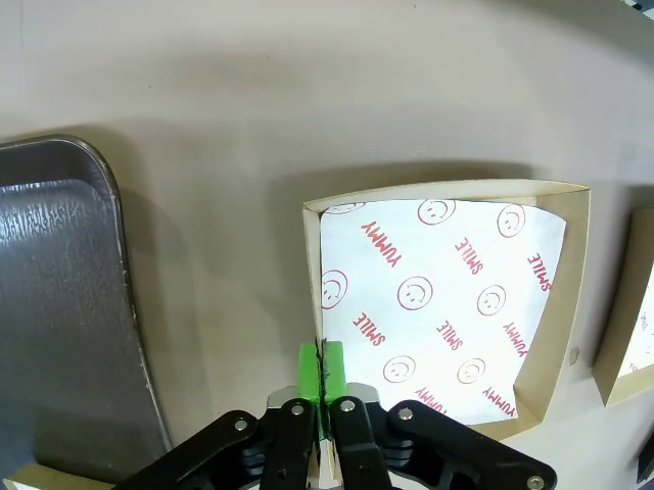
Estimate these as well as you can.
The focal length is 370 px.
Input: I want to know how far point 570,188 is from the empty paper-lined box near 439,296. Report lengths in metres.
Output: 0.086
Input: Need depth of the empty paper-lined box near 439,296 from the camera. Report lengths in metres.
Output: 0.168
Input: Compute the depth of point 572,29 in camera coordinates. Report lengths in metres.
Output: 0.142
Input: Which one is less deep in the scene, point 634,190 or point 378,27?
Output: point 378,27
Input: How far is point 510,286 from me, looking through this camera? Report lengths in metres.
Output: 0.172
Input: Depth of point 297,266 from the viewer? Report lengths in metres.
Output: 0.164
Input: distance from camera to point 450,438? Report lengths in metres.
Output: 0.084
